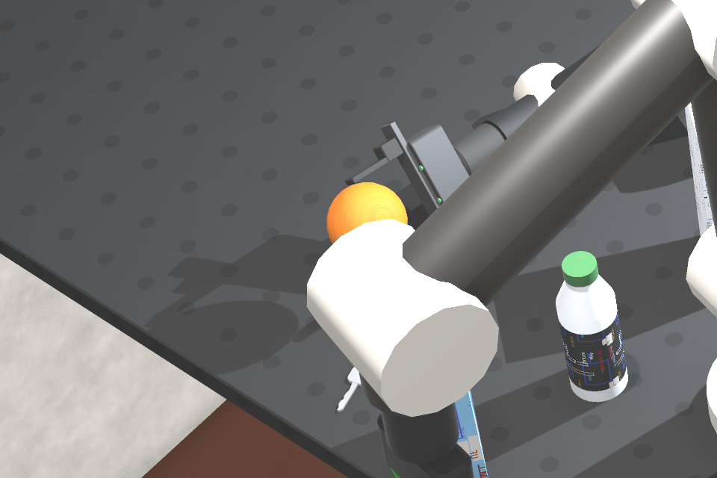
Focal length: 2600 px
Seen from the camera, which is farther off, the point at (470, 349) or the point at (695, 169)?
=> point at (695, 169)
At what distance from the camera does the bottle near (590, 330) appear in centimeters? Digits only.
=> 224
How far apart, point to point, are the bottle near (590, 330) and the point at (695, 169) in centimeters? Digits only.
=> 19
